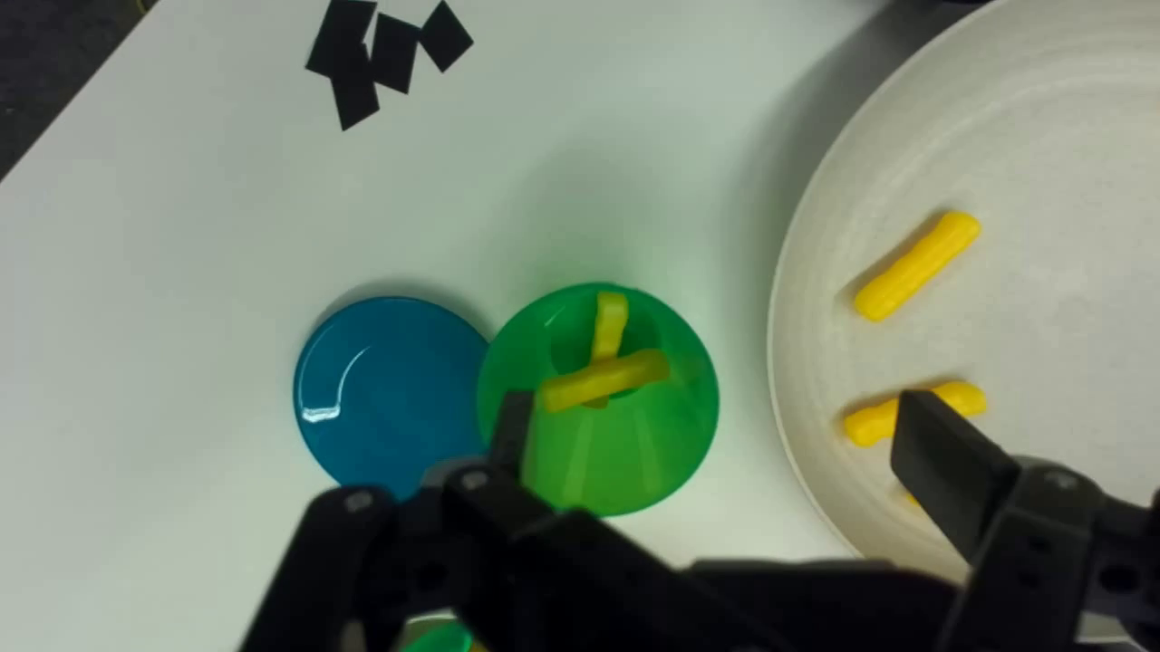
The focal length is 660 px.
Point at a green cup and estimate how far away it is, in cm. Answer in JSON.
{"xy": [613, 455], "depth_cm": 25.4}
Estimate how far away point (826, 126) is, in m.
0.26
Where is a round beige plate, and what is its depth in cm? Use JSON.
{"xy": [1004, 132], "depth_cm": 25.2}
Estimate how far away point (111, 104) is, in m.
0.28
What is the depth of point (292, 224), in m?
0.29
